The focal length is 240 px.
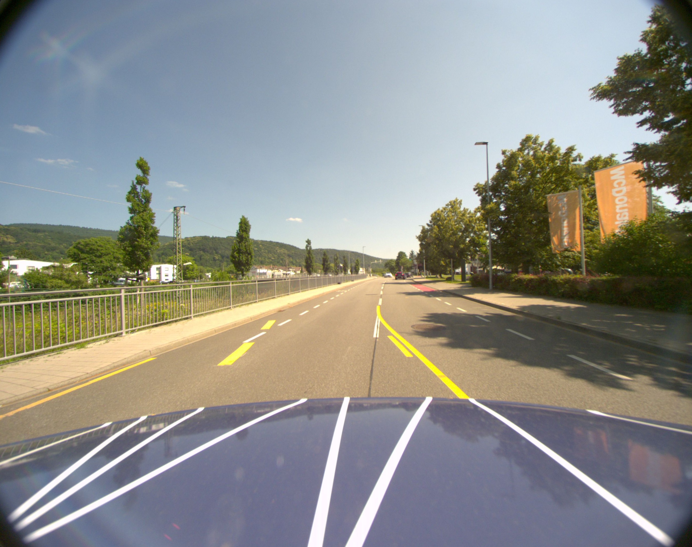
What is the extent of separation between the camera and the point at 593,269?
10.5 meters

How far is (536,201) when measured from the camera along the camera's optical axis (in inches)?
560

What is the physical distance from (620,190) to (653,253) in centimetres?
447

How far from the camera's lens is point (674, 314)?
6.57m

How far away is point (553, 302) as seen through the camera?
10.0m

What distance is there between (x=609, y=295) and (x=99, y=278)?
10003 centimetres

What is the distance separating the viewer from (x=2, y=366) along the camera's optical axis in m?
4.45

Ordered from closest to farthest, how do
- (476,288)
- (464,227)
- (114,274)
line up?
(476,288) < (464,227) < (114,274)

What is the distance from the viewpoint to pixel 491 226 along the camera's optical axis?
16889mm

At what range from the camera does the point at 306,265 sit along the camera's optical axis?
2995cm

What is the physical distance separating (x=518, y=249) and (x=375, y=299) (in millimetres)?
9847

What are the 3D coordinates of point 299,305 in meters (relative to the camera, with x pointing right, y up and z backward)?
(-2.77, -1.69, -14.25)

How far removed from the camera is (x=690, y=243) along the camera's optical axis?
700 centimetres

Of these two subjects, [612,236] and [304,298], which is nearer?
[612,236]

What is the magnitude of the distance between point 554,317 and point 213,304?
14.0m

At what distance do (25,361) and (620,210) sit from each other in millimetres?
20395

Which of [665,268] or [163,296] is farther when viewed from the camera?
[665,268]

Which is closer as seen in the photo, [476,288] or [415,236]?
[476,288]

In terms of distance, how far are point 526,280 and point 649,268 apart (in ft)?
15.4

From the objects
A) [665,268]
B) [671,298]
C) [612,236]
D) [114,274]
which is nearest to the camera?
[671,298]

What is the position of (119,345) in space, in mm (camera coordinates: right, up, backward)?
(-5776, -1753, -6163)

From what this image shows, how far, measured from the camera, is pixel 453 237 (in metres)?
30.7

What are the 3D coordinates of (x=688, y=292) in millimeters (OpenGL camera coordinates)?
(8780, -407, -6258)
